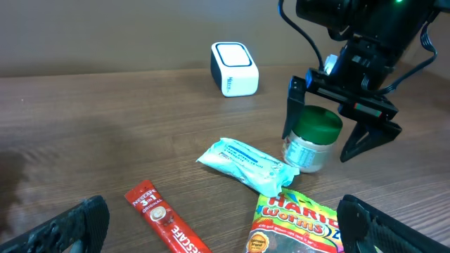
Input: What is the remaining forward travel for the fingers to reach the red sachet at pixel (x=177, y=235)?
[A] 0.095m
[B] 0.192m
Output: A
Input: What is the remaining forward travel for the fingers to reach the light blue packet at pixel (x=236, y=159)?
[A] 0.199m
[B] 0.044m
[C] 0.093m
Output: A
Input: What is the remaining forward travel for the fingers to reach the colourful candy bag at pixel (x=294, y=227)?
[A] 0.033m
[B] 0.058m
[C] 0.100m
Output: C
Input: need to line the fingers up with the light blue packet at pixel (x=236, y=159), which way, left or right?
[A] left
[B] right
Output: B
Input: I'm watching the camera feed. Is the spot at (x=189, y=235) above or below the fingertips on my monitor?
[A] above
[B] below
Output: B
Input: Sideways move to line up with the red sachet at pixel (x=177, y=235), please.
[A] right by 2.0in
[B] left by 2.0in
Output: B
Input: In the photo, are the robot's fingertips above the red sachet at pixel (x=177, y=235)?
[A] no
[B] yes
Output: B
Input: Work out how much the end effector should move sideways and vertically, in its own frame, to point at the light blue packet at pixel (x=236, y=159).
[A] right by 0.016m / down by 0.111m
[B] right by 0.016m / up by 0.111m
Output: A
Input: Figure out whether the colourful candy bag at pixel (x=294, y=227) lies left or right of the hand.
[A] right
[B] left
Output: A
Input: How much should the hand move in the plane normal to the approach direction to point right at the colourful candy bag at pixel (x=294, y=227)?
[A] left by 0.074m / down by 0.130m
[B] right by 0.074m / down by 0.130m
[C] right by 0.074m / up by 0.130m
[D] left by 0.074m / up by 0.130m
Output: B
